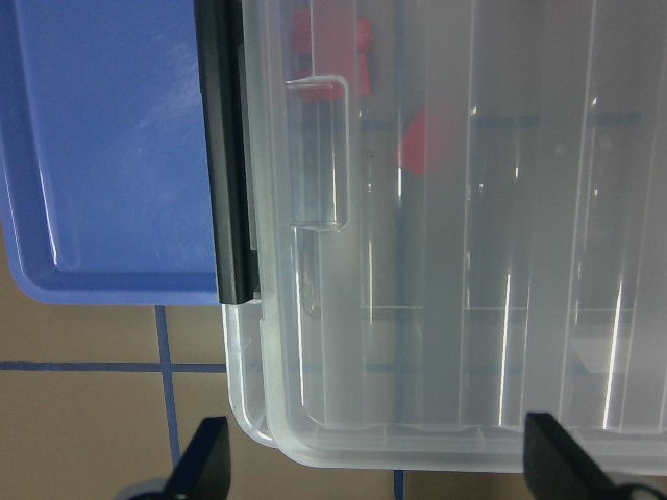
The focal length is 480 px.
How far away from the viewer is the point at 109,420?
20.32 inches

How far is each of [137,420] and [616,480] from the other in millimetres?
444

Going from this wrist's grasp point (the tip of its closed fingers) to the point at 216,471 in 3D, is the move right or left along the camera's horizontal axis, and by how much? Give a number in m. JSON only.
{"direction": "left", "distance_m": 0.045}

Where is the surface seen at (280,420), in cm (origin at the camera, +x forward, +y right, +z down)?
(30.8, -3.5, 10.7)

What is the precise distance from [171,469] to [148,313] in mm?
181

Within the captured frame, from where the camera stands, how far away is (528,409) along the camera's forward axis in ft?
1.01

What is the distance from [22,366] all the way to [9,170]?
0.697 ft

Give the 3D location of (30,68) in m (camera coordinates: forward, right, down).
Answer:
(0.430, -0.273, -0.164)

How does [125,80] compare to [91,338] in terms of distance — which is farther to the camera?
[91,338]

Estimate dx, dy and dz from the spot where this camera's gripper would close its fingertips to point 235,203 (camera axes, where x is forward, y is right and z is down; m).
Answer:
(0.115, -0.070, -0.085)

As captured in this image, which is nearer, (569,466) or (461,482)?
(569,466)

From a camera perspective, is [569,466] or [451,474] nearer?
[569,466]

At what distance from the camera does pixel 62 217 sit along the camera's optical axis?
1.512 feet

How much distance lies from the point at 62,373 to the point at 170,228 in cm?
20.4

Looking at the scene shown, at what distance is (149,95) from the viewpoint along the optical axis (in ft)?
1.41

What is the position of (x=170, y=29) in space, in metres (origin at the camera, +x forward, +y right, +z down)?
(0.416, -0.143, -0.192)

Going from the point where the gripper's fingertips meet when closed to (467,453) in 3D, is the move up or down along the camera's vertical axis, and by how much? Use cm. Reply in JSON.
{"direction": "down", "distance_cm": 6.4}

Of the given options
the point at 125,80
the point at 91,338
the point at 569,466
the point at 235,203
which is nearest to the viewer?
the point at 569,466

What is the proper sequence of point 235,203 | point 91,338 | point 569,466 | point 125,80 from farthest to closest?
point 91,338
point 125,80
point 235,203
point 569,466

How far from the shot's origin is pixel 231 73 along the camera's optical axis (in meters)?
0.26

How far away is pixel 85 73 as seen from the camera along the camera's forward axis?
16.89 inches

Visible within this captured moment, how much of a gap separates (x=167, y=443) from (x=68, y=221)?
0.829 ft

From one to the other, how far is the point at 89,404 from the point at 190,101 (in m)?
0.34

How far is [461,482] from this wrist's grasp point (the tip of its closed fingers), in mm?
409

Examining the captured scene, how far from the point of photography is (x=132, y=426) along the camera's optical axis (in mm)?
516

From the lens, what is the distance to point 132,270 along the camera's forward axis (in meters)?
0.47

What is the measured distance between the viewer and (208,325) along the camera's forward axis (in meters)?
0.48
